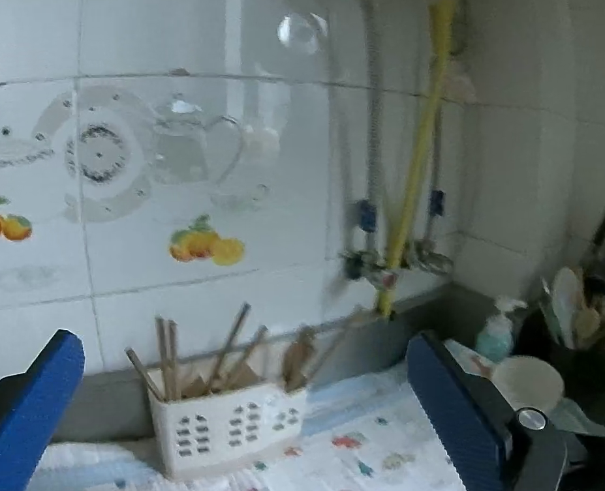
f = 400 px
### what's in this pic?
A gripper's view of a kitchen corner with a white slotted holder of wooden utensils, a pump bottle and a yellow pipe running down a tiled wall.

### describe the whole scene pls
Two blue gripper fingers reach in from the left and right over a counter covered with a printed white cloth. A white slotted holder with chopsticks and other wooden utensils stands near the wall, with a pump bottle, a pale round container and more utensils off to the right. The wall behind has white tiles with fruit and teapot pictures, plus a yellow pipe and some valves.

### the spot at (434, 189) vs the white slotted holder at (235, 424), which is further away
The spot at (434, 189).

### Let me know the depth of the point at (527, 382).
56.6cm.

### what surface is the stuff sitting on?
a counter covered with a printed white cloth

